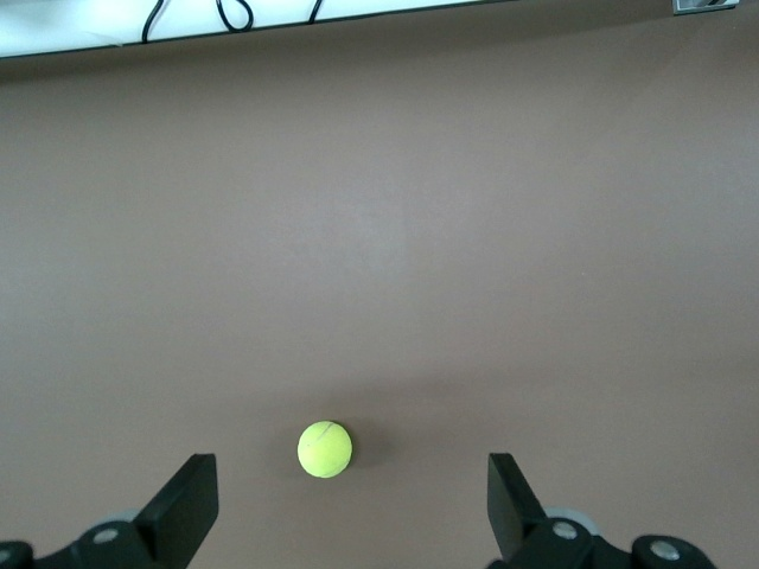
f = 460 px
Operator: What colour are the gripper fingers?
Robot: The gripper fingers are black.
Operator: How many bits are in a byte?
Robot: Eight bits.
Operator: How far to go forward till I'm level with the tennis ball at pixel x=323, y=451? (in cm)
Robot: 37.2 cm.
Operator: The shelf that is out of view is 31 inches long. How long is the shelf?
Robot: 31 inches.
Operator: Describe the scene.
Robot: A tennis ball rests on a plain, greyish-brown surface between two black gripper fingers that reach in from the bottom corners. Along the top edge there is a bright white area with some dark cables, and part of a metallic-looking object shows at the top right.
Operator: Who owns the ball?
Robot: Can't tell from the photo.
